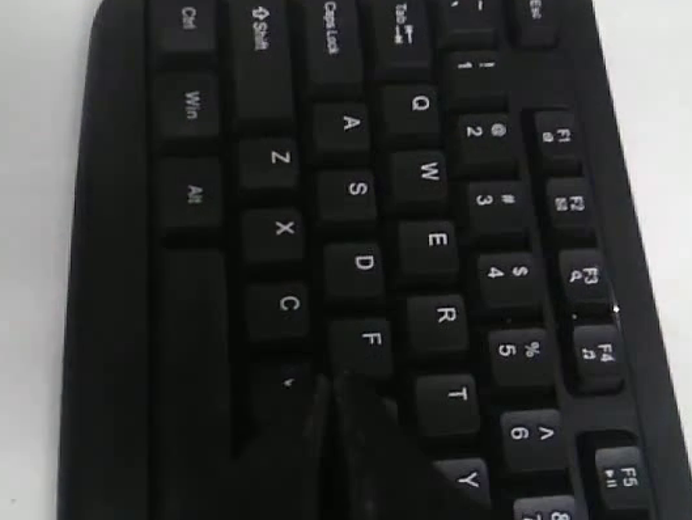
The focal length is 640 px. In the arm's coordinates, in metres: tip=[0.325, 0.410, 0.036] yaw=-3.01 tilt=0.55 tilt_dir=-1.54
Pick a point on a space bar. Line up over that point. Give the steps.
Space bar: pixel (190, 444)
Going straight down, the gripper lands at: (319, 445)
Gap right in the image ≈ -0.029 m
Gap up in the image ≈ 0.000 m
Image right, in the arm's axes = (cos(yaw), sin(yaw)) = (cos(-3.01), sin(-3.01)) = (-0.991, -0.131)
Image up, in the arm's axes = (-sin(yaw), cos(yaw)) = (0.131, -0.991)
Move = gap right × image right + gap up × image up = -0.029 × (-0.991, -0.131) + 0.000 × (0.131, -0.991) = (0.029, 0.004) m
New position = tip + move = (0.325, 0.410) + (0.029, 0.004) = (0.354, 0.414) m
Length of the move = √(0.029² + 0.004²) = 0.029 m
Already lined up (within 0.02 m)? 0.029 ≥ 0.02, so no
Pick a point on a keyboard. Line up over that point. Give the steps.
Keyboard: pixel (363, 181)
Going straight down, the gripper lands at: (319, 445)
Gap right in the image ≈ 0.010 m
Gap up in the image ≈ 0.064 m
Image right, in the arm's axes = (cos(yaw), sin(yaw)) = (cos(-3.01), sin(-3.01)) = (-0.991, -0.131)
Image up, in the arm's axes = (-sin(yaw), cos(yaw)) = (0.131, -0.991)
Move = gap right × image right + gap up × image up = 0.010 × (-0.991, -0.131) + 0.064 × (0.131, -0.991) = (-0.002, -0.065) m
New position = tip + move = (0.325, 0.410) + (-0.002, -0.065) = (0.323, 0.345) m
Length of the move = √((-0.002)² + (-0.065)²) = 0.065 m
Already lined up (within 0.02 m)? 0.065 ≥ 0.02, so no
